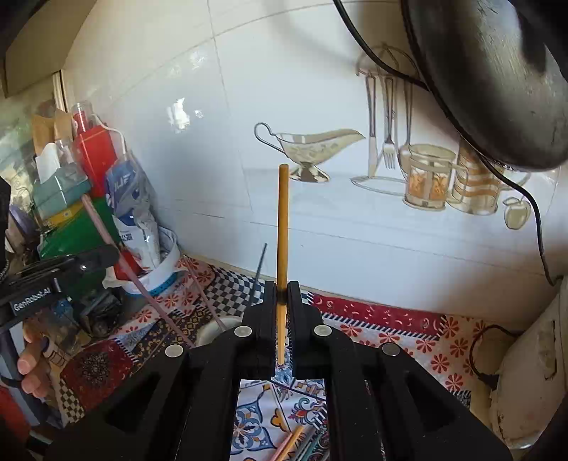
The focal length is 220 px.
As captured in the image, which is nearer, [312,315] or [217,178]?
[312,315]

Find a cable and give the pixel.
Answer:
[539, 227]

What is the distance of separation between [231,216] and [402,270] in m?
0.288

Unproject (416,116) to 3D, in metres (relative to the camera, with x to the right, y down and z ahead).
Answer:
(0.136, -0.115, 0.159)

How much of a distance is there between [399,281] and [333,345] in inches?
10.77

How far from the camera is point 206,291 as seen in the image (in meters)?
0.475

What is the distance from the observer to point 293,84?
196 mm

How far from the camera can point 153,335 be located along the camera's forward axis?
0.383 meters

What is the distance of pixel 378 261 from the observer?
11.24 inches

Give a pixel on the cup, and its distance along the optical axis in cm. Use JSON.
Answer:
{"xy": [212, 325], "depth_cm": 29.9}

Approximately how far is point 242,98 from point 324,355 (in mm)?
273

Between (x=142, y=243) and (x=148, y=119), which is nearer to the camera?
(x=148, y=119)

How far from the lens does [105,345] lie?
35.2 centimetres

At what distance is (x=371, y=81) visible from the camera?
0.160 meters

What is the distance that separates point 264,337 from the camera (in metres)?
0.079

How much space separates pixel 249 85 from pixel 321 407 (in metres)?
0.448

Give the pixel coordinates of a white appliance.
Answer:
[532, 369]

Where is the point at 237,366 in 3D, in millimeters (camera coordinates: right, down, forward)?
(-14, 47, 66)

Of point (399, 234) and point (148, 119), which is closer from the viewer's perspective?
point (399, 234)

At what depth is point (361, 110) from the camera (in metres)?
0.185

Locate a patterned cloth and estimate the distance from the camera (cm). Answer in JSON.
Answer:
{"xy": [383, 316], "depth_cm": 32.2}
